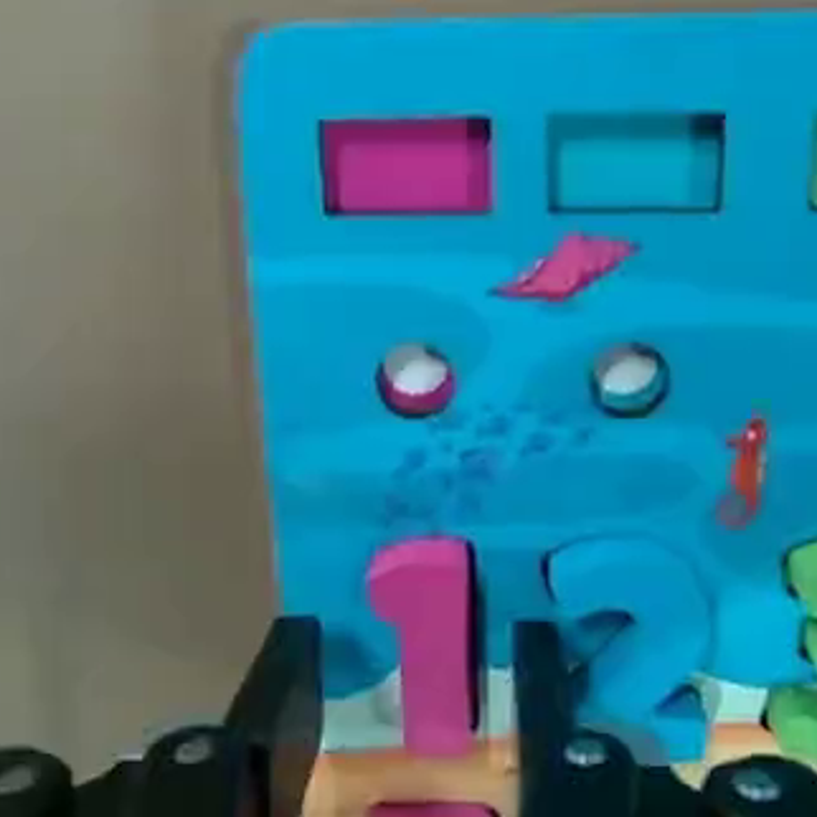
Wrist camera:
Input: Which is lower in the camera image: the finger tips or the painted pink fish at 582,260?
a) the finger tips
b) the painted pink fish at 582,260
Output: a)
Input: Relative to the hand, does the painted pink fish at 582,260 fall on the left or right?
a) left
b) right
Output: b)
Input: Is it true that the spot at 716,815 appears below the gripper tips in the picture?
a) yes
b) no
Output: a)
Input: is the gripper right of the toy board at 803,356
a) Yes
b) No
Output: b)
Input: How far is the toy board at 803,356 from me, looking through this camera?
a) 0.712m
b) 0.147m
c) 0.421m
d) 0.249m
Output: b)
